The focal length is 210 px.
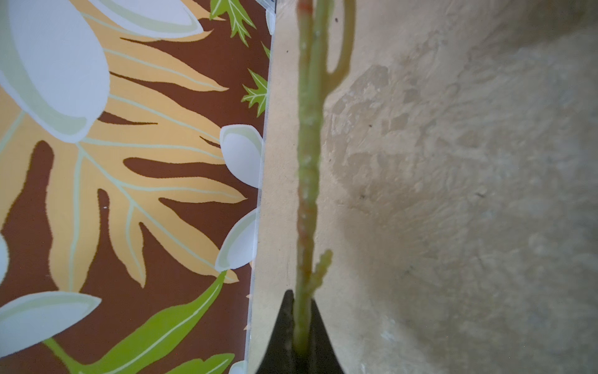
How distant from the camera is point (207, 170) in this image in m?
0.23

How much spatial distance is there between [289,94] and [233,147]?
0.335ft

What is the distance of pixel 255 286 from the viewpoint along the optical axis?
187mm

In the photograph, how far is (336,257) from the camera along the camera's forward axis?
131 millimetres

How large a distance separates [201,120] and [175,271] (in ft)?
0.48

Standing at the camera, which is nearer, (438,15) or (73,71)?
(438,15)

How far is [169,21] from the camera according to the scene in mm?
205

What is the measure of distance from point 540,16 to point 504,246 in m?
0.08

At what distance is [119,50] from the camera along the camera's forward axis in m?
0.18

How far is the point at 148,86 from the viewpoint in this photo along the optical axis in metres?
0.19

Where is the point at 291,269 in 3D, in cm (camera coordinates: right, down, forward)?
(-0.5, 6.0, 15.8)

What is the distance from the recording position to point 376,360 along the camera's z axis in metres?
0.11

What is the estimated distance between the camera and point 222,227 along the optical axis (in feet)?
0.78

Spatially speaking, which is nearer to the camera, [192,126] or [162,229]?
[162,229]

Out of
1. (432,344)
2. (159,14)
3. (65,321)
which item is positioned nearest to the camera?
(432,344)

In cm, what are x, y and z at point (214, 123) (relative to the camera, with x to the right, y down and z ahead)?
(-9.3, -6.4, 23.5)

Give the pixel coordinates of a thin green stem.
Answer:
(307,161)

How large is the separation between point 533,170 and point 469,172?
0.060ft
